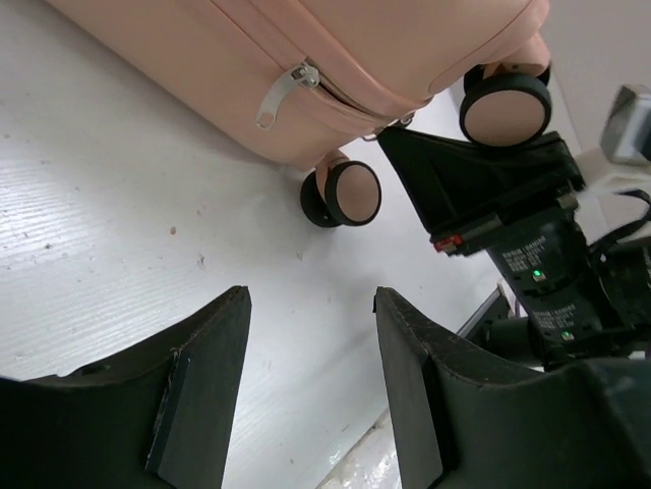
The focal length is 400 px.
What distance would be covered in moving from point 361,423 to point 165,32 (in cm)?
31.3

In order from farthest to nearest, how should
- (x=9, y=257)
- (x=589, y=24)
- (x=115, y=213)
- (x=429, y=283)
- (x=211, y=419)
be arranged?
1. (x=589, y=24)
2. (x=429, y=283)
3. (x=115, y=213)
4. (x=9, y=257)
5. (x=211, y=419)

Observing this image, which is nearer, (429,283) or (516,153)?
(516,153)

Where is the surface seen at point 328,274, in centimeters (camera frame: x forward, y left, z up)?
(35.4, 0.0, -2.1)

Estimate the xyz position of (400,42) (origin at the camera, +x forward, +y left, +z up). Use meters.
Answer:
(0.205, -0.037, 0.108)

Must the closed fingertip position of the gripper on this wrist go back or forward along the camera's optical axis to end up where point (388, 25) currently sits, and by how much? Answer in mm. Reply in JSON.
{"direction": "forward", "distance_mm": 49}

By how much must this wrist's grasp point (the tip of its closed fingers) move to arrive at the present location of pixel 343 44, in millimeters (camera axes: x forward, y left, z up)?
(57, -14, 123)

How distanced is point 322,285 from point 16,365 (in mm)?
215

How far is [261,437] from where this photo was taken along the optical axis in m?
0.267

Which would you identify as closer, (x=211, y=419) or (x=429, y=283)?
(x=211, y=419)

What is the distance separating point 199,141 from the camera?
29.6 cm

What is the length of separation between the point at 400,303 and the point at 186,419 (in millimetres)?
67

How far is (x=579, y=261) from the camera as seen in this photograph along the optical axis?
272 millimetres

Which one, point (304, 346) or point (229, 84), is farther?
point (304, 346)

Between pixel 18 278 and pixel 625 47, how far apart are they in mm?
815

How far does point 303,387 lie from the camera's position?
30.2cm

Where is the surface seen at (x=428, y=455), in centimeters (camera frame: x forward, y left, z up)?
(7.4, -1.9, -3.9)

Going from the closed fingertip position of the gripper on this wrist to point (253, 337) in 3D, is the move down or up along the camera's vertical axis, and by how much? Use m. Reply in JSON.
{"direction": "down", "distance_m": 0.046}

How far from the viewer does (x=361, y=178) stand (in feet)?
1.125

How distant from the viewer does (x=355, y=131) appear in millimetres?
263

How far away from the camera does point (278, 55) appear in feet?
0.690

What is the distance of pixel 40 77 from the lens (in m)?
0.229

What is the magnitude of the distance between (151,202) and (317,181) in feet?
0.463

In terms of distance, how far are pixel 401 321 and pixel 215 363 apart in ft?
0.163

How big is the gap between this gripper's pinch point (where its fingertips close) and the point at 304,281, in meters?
0.184

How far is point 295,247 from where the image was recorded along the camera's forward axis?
13.20 inches

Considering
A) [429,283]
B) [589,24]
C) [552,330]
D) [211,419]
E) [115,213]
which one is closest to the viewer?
[211,419]
